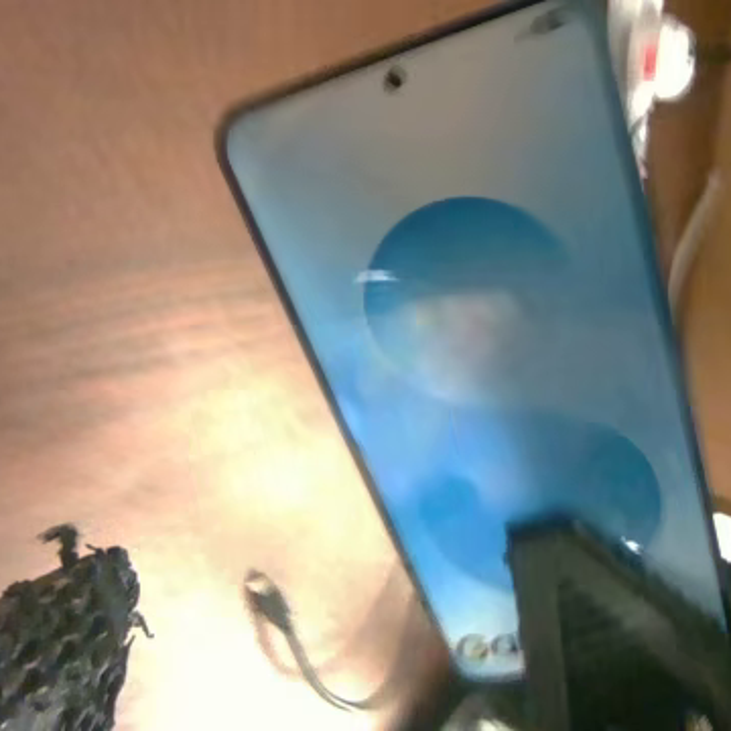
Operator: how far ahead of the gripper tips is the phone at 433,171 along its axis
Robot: 0.052 m
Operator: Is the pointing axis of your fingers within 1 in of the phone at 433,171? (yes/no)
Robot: no
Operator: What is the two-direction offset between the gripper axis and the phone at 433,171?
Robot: left: 0.002 m and up: 0.051 m
